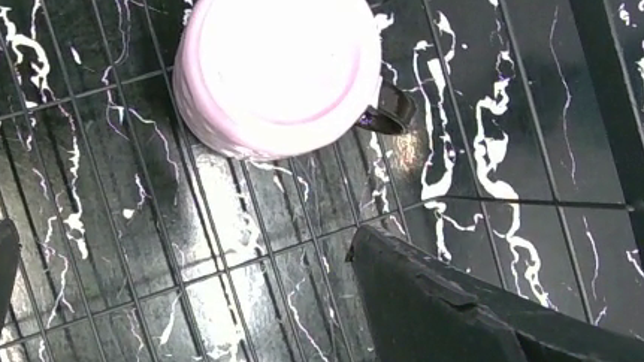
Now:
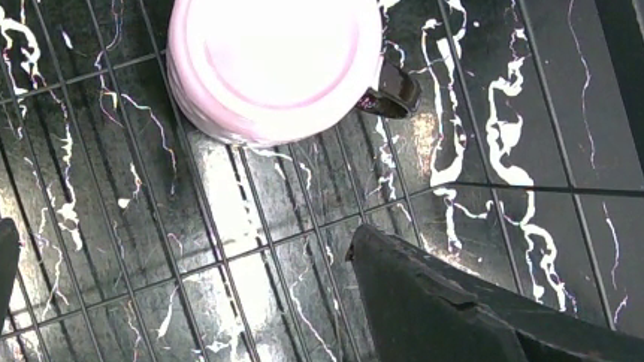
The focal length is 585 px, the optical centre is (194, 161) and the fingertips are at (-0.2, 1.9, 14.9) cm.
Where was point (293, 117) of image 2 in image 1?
[298, 132]
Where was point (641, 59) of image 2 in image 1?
[619, 81]
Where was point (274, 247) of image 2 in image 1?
[273, 257]
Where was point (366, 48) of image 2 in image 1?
[367, 68]
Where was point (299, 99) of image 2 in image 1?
[305, 115]
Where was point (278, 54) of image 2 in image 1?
[284, 72]
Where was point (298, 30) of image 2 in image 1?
[303, 50]
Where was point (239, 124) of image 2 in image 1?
[246, 138]
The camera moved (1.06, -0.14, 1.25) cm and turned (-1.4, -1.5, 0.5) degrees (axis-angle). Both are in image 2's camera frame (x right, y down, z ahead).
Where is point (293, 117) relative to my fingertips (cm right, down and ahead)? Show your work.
Same point in image 1: (298, 132)
Lens distortion: small
Corrected for the turn = (298, 132) rotated by (1.4, 1.5, -0.5) degrees = (314, 116)
Shift in x = 314 - 293 = 21 px
Pixels from centre = 314 - 194 = 120 px
Depth = (focal length × move right - pixels from centre × move ahead) / shift = (585 × 1.06 - 120 × 1.25) / 21 = (620.1 - 150) / 21 = 470.1 / 21 = 22.4 cm
Right of the camera = (x - centre x) × depth / focal length = (293 - 194) × 22.4 / 585 = 3.8 cm
Down from the camera = (y - centre y) × depth / focal length = (117 - 161) × 22.4 / 585 = -1.7 cm
From the fingertips = (right, down, depth) - fingertips = (3.8, -1.7, 22.4) - (-0.2, 1.9, 14.9) = (4.0, -3.6, 7.5) cm
Between the fingers? no
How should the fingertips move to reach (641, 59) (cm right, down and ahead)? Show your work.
Same point in image 1: (619, 81)
Lens distortion: small
Corrected for the turn = (619, 81) rotated by (1.4, 1.5, -0.5) degrees = (644, 61)
Shift in x = 644 - 641 = 3 px, too small to triangulate
Depth ≈ 19.2 cm
Right of the camera ≈ 14.9 cm
Down from the camera ≈ -3.4 cm
From the fingertips = (right, down, depth) - fingertips = (14.9, -3.4, 19.2) - (-0.2, 1.9, 14.9) = (15.1, -5.3, 4.3) cm
Between the fingers? no
